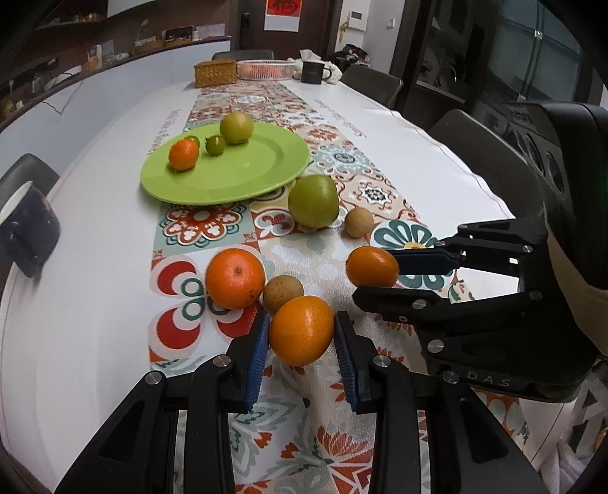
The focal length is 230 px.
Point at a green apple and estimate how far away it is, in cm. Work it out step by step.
Position in the image: (312, 200)
Edge pixels: (308, 174), (317, 229)
Size in the image = √((317 - 308)² + (229 - 174)²) = 56 px
Physical size ≈ 4.8 cm
Distance = focal length · physical size / size in the image = 230 · 4.8 / 56 = 19.7 cm
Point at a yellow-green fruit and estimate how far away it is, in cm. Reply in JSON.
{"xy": [236, 127], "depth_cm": 27.5}
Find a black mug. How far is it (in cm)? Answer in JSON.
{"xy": [314, 71], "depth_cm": 67.5}
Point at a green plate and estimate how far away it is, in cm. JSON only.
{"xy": [262, 171], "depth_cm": 26.1}
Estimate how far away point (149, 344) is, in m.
0.13
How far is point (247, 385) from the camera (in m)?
0.07
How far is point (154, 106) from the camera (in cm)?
49.5
